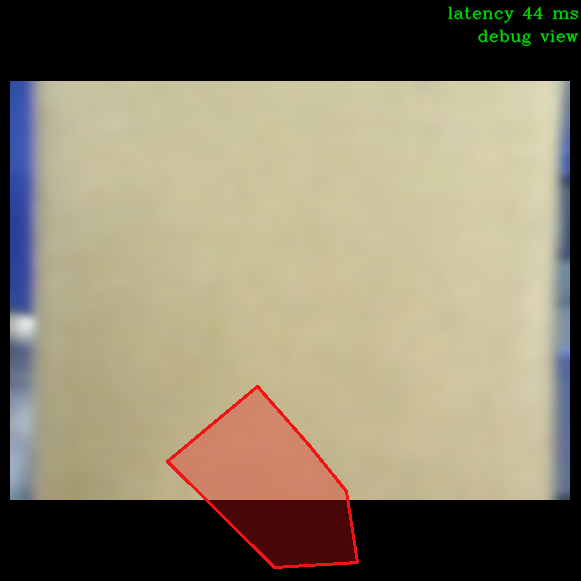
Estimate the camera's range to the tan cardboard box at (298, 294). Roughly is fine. about 9 cm
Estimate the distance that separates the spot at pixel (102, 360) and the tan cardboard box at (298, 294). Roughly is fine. about 2 cm
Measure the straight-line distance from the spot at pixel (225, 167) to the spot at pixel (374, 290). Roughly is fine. about 2 cm
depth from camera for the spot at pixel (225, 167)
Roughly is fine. about 9 cm
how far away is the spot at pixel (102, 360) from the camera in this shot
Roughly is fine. about 9 cm
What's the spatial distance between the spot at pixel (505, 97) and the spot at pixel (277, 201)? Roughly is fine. about 2 cm
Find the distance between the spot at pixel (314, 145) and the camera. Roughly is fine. about 9 cm
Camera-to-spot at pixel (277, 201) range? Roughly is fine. about 9 cm
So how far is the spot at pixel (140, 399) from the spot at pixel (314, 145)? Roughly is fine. about 3 cm
